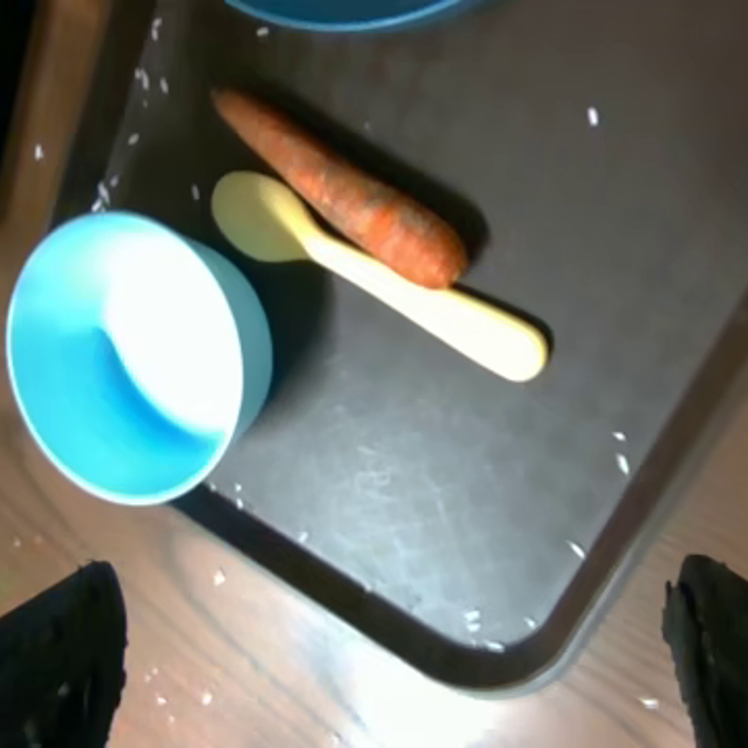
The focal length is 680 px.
what's the forward distance to the brown tray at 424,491 from the fingertips along the approach axis
About 0.166 metres
What's the left-right and up-down distance between where the gripper is pointing and the carrot stick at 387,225?
Right by 0.000 metres and up by 0.017 metres
What is the fingertip distance to the bowl at 138,333?
About 0.259 metres
How far do I shift left or right to line up with the brown tray?
Right by 0.016 metres
